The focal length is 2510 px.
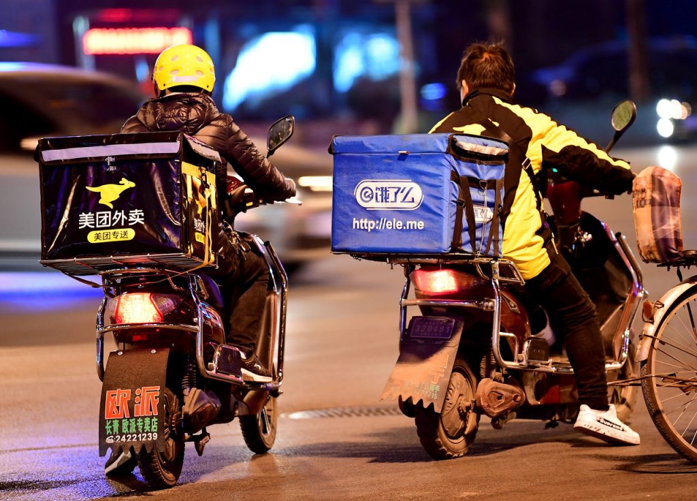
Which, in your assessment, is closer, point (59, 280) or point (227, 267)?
point (227, 267)

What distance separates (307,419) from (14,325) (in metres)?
6.82

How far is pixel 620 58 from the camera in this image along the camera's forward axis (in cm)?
6319

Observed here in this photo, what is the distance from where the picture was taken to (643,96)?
198ft

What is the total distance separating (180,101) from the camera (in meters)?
11.3

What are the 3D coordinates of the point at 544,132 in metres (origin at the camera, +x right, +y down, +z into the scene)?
(0.93, -0.56, 11.86)

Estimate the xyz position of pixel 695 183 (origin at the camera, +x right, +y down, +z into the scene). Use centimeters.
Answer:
(495, -96, 3578)

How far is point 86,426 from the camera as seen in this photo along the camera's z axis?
14.2 meters

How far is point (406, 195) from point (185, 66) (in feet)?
4.04

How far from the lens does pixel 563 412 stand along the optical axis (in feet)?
41.2

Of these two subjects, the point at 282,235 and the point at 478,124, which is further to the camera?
the point at 282,235

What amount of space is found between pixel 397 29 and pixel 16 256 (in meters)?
35.8

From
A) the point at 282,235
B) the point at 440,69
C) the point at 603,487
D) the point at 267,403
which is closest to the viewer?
the point at 603,487

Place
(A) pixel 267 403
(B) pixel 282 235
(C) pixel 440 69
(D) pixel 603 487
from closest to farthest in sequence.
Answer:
1. (D) pixel 603 487
2. (A) pixel 267 403
3. (B) pixel 282 235
4. (C) pixel 440 69

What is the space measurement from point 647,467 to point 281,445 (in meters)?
2.61

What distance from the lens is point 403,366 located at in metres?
11.5

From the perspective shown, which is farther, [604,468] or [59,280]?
[59,280]

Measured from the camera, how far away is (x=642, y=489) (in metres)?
10.3

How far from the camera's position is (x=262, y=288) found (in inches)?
480

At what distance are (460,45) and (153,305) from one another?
64.5 m

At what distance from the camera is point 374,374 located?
17.0 meters

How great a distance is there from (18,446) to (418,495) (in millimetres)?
3443

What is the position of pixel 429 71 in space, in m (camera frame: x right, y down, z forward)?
(2.25, -4.99, 69.87)
